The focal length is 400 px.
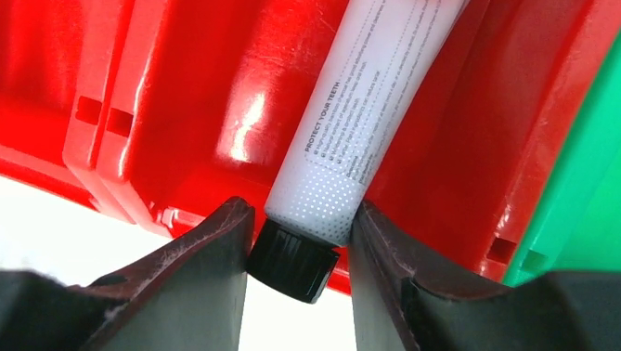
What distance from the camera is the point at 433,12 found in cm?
13.0

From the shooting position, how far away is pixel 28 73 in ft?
0.60

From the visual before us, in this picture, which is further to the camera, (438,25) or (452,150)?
(452,150)

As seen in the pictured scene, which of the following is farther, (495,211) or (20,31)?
(20,31)

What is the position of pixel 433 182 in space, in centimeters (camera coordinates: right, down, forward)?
(4.9, 0.3, 16.0)

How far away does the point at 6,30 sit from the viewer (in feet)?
0.58

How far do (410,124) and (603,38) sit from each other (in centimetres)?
8.7

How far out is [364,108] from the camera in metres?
0.13

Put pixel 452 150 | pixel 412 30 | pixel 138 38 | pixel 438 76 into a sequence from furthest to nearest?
pixel 438 76 > pixel 452 150 > pixel 412 30 > pixel 138 38

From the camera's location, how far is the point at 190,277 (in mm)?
78

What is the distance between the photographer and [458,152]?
147mm

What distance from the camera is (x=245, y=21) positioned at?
168 millimetres

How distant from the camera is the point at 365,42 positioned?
13.1 cm

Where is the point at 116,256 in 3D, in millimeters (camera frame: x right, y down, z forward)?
(-101, 42, 209)

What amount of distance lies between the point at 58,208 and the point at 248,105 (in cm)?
11.5

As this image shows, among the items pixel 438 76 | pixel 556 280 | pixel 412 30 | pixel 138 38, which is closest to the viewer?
pixel 556 280

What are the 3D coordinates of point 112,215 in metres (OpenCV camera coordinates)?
(-0.079, 0.016, 0.159)

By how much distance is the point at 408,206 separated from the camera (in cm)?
17.9

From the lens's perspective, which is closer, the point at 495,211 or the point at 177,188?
the point at 495,211

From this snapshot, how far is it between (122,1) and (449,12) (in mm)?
101

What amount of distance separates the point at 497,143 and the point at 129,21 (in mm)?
111

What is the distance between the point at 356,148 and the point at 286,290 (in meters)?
0.05

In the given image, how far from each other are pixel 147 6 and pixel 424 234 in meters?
0.12
